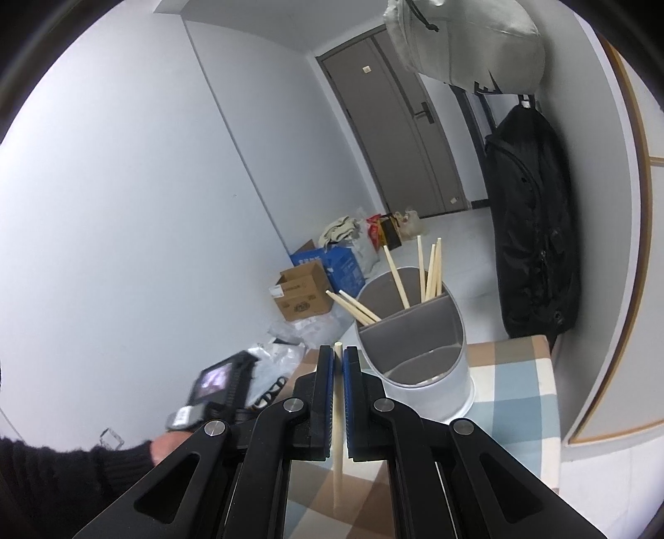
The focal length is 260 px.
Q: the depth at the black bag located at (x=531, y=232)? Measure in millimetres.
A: 298 millimetres.
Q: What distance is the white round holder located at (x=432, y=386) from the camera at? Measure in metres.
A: 0.221 metres.
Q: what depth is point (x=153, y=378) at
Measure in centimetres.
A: 79.6 centimetres.
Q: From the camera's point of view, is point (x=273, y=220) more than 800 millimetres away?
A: Yes.
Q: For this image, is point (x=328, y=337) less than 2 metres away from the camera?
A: Yes.
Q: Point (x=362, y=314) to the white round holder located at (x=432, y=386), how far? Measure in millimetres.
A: 109 millimetres.
